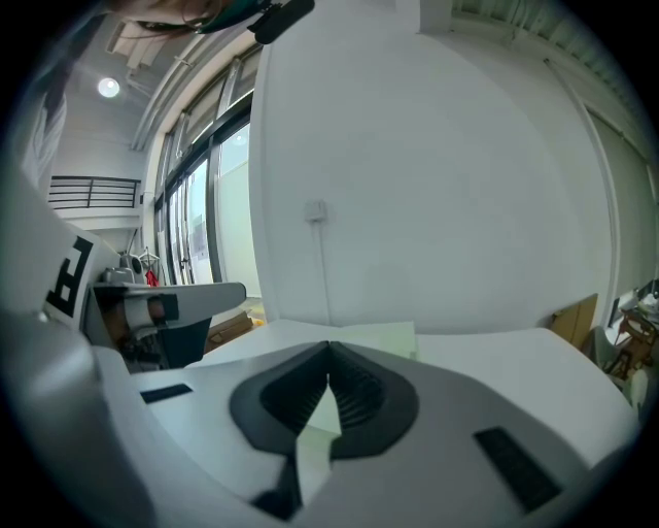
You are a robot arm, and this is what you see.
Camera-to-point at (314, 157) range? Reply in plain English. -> It's 60.7 cm away.
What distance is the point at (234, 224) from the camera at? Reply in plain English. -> It's roughly 129.7 cm from the lens.
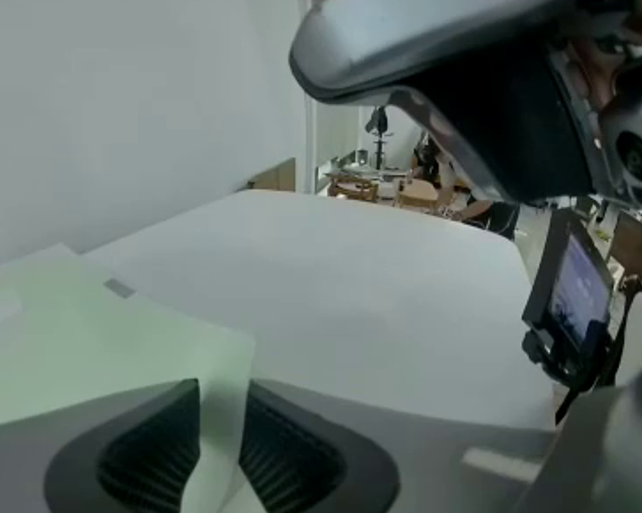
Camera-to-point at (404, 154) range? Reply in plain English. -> It's 423.5 cm away.
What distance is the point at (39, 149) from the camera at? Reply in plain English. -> It's roughly 25.6 cm from the lens.
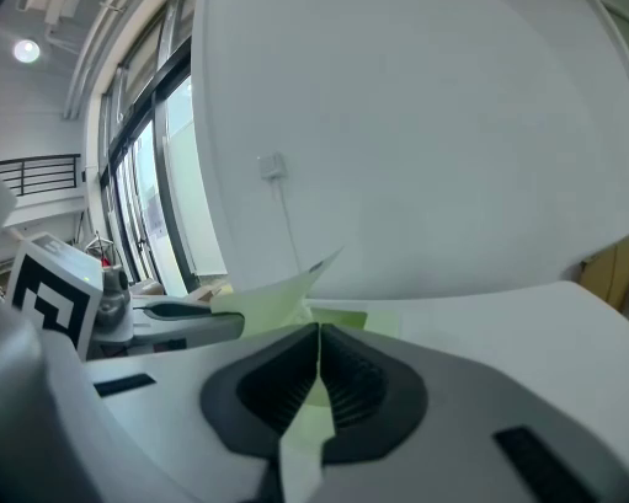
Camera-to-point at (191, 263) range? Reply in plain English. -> It's 151.2 cm away.
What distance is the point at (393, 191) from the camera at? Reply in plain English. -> It's roughly 49.6 cm from the lens.
